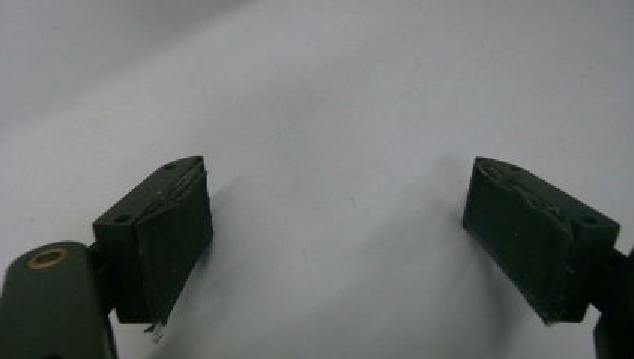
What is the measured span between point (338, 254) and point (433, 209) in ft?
0.113

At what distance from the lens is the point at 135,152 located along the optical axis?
0.113 metres

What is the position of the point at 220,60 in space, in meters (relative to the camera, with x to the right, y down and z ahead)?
(-0.039, -0.048, 0.132)

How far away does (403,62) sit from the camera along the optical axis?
13.3 centimetres

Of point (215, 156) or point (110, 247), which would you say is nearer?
point (110, 247)

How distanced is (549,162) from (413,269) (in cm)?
6.4

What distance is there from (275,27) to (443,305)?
125mm

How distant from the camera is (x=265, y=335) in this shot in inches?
3.48

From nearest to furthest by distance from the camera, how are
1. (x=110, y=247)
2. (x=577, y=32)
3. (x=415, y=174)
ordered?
(x=110, y=247), (x=415, y=174), (x=577, y=32)

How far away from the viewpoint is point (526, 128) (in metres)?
0.120

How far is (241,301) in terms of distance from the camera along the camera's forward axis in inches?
3.63

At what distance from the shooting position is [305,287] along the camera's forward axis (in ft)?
0.309

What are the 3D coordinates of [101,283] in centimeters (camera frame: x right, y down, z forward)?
(-4.0, 1.9, 6.0)

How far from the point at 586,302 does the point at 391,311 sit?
1.76 inches

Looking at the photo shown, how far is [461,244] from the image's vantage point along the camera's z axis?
10.1cm

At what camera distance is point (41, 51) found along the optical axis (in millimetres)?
133

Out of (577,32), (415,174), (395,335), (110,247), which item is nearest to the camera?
(110,247)

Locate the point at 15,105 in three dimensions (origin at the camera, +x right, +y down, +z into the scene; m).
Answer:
(-0.112, -0.027, 0.121)

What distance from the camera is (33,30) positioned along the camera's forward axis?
0.138 meters

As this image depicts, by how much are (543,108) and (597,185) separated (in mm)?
34

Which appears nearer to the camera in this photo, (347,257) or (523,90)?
(347,257)

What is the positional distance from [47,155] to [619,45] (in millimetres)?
230
